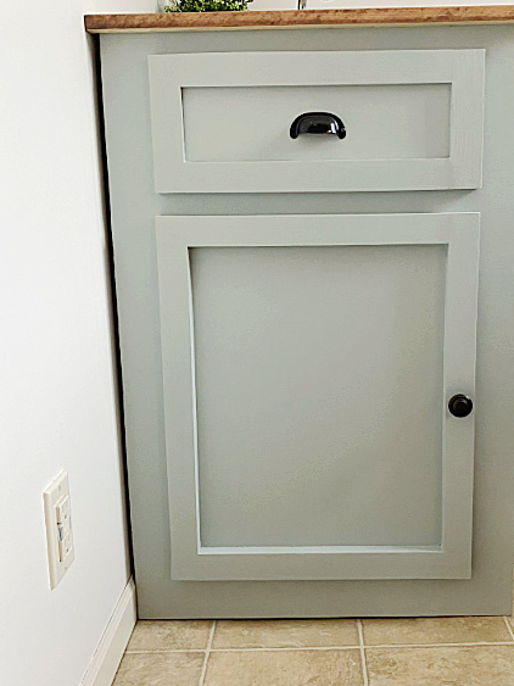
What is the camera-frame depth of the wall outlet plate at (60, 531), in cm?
98.8
